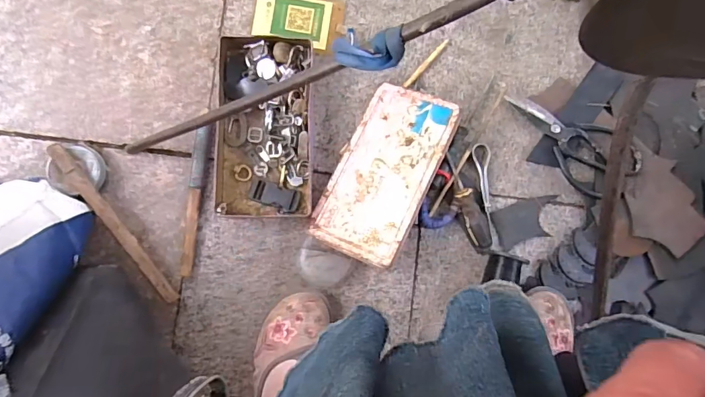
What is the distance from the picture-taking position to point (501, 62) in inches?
23.94

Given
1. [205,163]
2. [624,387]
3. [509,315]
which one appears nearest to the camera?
[624,387]

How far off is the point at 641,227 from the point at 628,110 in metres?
0.336

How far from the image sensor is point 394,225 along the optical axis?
53.1 centimetres

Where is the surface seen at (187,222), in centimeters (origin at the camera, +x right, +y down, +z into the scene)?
(-20.3, 2.9, 55.9)

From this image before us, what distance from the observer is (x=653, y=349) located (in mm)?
134

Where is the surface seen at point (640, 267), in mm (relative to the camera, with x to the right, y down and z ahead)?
(380, 91, 584)

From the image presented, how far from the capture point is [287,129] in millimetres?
563

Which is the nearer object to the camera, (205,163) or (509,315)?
(509,315)

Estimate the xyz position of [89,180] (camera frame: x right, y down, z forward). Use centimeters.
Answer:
(-30.8, -2.1, 53.4)

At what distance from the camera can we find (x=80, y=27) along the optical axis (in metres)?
0.568

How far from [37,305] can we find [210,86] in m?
0.306

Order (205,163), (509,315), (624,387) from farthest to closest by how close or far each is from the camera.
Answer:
(205,163)
(509,315)
(624,387)

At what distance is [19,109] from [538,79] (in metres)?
0.667

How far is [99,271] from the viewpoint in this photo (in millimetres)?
529

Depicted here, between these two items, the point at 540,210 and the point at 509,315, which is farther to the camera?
the point at 540,210

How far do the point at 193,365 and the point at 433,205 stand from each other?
359mm

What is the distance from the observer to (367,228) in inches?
21.13

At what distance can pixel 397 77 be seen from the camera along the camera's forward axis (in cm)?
59.7

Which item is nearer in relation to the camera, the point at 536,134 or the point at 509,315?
the point at 509,315

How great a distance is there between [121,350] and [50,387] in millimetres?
66

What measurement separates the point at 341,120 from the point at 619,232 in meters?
0.399

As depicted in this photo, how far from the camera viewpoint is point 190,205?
0.558 metres
